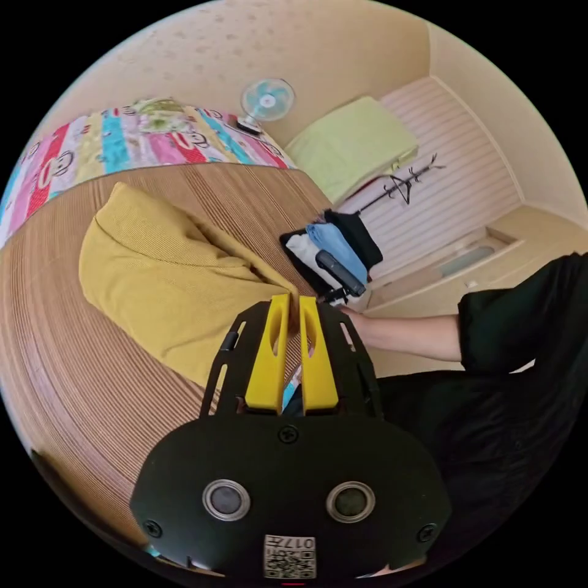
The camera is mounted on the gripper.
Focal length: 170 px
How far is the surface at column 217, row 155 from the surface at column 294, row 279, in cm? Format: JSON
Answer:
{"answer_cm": 67.5}
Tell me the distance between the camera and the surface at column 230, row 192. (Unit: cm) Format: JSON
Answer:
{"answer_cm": 53.2}
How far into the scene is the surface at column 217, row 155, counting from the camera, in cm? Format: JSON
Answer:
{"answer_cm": 55.3}
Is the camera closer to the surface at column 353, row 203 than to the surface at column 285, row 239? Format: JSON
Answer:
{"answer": false}
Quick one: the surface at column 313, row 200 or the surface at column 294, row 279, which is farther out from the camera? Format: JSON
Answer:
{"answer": "surface at column 313, row 200"}
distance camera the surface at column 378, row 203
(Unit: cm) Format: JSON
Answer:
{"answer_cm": 190.2}
